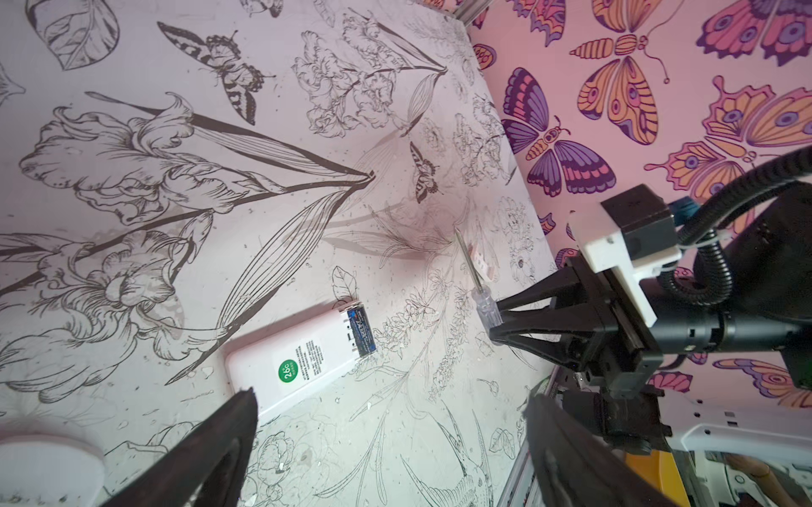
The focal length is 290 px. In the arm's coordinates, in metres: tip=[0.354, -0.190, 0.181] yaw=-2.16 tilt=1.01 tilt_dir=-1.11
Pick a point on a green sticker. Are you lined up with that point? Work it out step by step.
Green sticker: pixel (289, 368)
Where the gripper would land, going straight down: (245, 385)
Offset right in the image ≈ 0.026 m
Offset up in the image ≈ 0.011 m
Image right, in the arm's axes = (cos(yaw), sin(yaw)) = (cos(-2.16), sin(-2.16)) = (-0.556, -0.831)
Image up, in the arm's axes = (-sin(yaw), cos(yaw)) = (0.831, -0.556)
Move = offset right × image right + offset up × image up = 0.026 × (-0.556, -0.831) + 0.011 × (0.831, -0.556) = (-0.005, -0.028) m
New position = tip + move = (0.354, -0.190) + (-0.005, -0.028) = (0.349, -0.218) m
Length of the move = √((-0.005)² + (-0.028)²) = 0.028 m
Lined up (within 0.02 m)? 0.028 ≥ 0.02, so no
